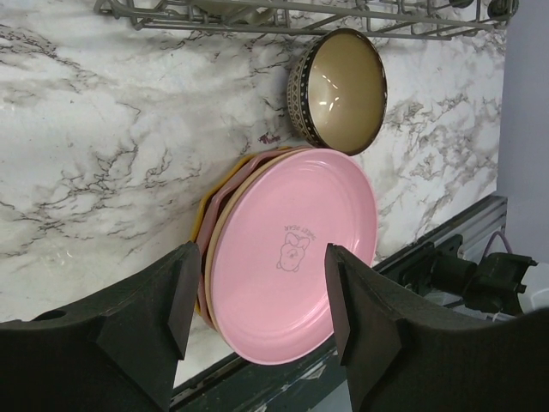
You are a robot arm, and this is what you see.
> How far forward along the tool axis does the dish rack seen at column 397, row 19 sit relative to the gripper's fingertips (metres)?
Estimated 0.222 m.
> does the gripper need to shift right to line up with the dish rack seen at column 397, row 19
Yes
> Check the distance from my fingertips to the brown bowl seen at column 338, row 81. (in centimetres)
The gap is 26.2 cm.
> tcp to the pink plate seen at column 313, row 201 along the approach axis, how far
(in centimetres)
Close to 12.9 cm.
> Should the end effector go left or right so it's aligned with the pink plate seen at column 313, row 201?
Right, I think.
